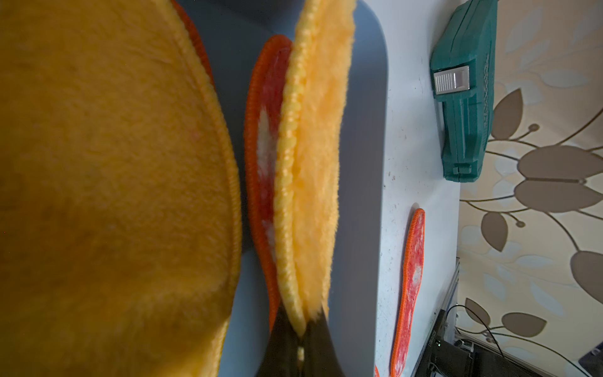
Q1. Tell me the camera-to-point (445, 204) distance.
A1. 46.0 cm

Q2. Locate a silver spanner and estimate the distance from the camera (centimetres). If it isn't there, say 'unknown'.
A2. unknown

